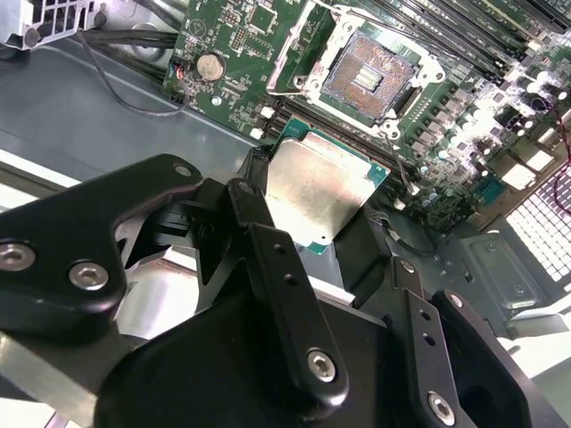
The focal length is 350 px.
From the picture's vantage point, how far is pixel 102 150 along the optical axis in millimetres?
205

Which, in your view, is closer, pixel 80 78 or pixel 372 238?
pixel 372 238

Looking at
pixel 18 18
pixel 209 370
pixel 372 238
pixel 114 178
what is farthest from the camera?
pixel 18 18

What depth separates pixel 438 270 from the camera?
303 millimetres

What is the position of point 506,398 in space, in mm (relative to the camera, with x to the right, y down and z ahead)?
(55, 46, 86)

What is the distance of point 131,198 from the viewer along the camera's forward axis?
0.087 m

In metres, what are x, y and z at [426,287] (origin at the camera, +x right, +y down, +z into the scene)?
(0.113, 0.060, 0.279)

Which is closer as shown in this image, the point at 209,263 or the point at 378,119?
the point at 209,263

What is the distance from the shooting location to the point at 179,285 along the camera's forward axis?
428 mm

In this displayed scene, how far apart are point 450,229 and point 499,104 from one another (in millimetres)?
127

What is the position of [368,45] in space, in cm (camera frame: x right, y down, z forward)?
(6.2, -12.3, 26.1)

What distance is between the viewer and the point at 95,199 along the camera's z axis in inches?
3.19

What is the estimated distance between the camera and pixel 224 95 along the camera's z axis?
0.289 meters

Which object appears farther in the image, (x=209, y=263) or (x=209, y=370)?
(x=209, y=263)

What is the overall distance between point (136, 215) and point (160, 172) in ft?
0.067

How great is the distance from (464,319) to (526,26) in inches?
9.89

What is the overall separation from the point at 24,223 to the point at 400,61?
0.269m

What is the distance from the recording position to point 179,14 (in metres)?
0.270

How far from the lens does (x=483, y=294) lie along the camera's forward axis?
26.4 centimetres

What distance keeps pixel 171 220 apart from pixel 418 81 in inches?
9.44

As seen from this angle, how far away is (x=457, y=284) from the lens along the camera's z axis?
0.286m

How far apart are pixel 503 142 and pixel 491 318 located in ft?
0.503

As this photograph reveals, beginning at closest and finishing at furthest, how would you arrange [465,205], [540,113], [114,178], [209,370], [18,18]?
[209,370] → [114,178] → [18,18] → [540,113] → [465,205]
